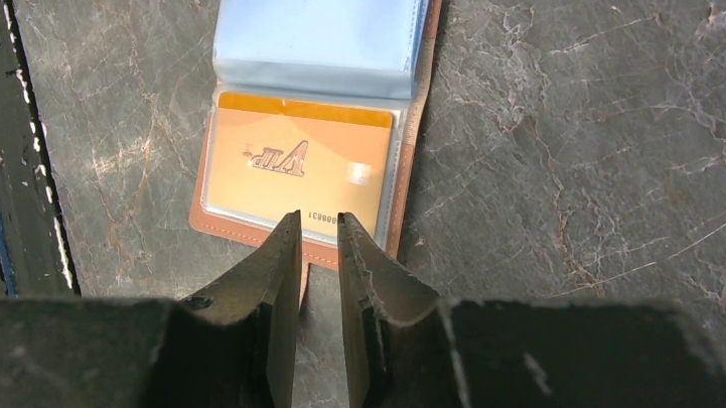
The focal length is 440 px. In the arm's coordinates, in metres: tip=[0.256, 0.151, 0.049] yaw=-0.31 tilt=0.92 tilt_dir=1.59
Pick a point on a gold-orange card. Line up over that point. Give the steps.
Gold-orange card: pixel (297, 150)
Going straight down, the gripper lands at: (359, 206)
Error right in the image ≈ -0.024 m
Error up in the image ≈ 0.025 m
Image right, in the arm's axes = (cos(yaw), sin(yaw)) = (cos(-0.31), sin(-0.31)) = (0.952, -0.305)
Image up, in the arm's axes = (-sin(yaw), cos(yaw)) = (0.305, 0.952)
Move = error right × image right + error up × image up = -0.024 × (0.952, -0.305) + 0.025 × (0.305, 0.952) = (-0.015, 0.031) m
Target = tip + move = (0.256, 0.151) + (-0.015, 0.031) = (0.241, 0.182) m
Length of the move = √((-0.015)² + 0.031²) = 0.034 m
Lined up before the move (within 0.02 m)? 0.034 ≥ 0.02, so no
